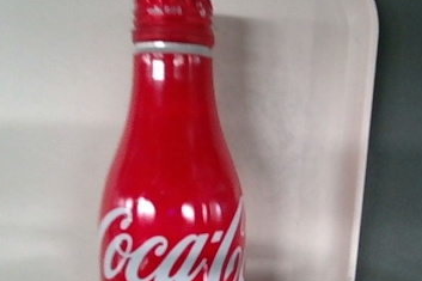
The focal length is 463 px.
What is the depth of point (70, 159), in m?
0.20
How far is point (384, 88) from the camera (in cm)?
19.9
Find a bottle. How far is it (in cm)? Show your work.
Pixel: (172, 213)
Edge pixels: (101, 207), (242, 207)
Apparent size = 242 - 101 = 141 px
Actual size ≈ 4.4 cm
Depth = focal length × actual size / apparent size = 463 × 4.4 / 141 = 14.4 cm
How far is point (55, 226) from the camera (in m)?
0.20
